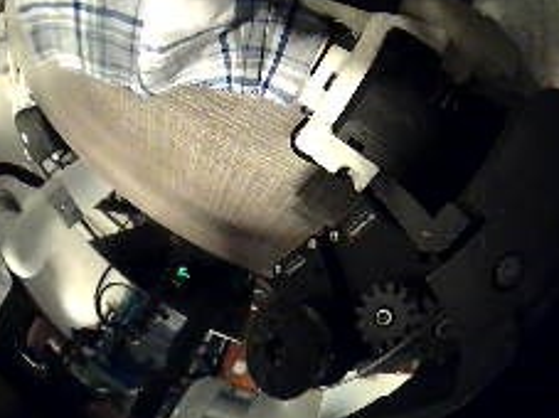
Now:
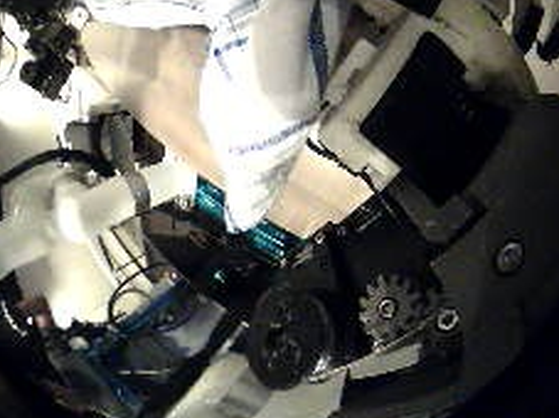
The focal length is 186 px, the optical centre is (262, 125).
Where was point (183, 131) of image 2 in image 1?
[69, 126]
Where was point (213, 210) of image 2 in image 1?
hidden
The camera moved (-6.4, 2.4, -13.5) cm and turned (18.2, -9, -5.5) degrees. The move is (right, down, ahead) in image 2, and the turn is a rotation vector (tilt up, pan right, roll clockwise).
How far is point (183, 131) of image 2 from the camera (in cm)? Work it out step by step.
Same point in image 1: (69, 126)
Lens distortion: too large to triangulate
Depth: about 32.3 cm
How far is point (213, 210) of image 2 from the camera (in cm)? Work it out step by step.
Same point in image 1: hidden, so can't triangulate
Depth: about 44.1 cm
